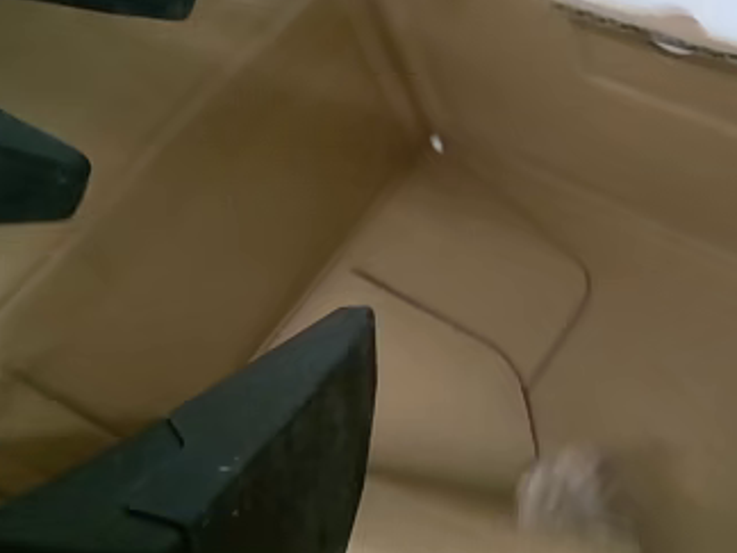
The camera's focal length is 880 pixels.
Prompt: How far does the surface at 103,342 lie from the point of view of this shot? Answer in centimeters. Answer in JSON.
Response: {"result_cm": 27.9}

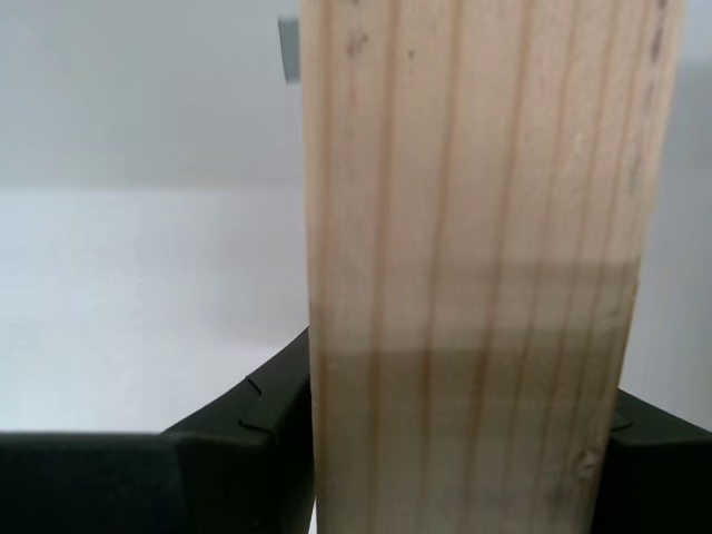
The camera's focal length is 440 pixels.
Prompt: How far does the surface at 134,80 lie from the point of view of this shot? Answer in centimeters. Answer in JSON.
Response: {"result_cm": 16.6}

